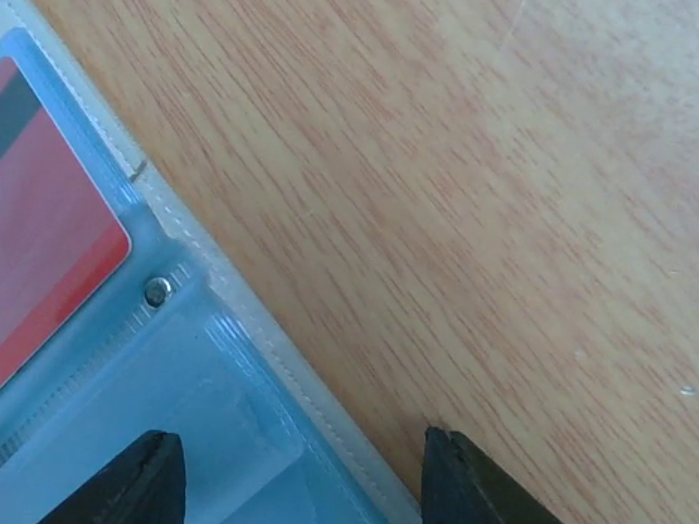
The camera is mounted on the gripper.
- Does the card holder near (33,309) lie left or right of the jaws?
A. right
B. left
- B
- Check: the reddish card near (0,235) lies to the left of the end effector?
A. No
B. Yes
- B
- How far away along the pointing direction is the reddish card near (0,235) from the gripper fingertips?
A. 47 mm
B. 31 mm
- A
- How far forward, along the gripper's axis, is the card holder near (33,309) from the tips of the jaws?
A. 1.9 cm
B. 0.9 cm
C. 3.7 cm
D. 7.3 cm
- C
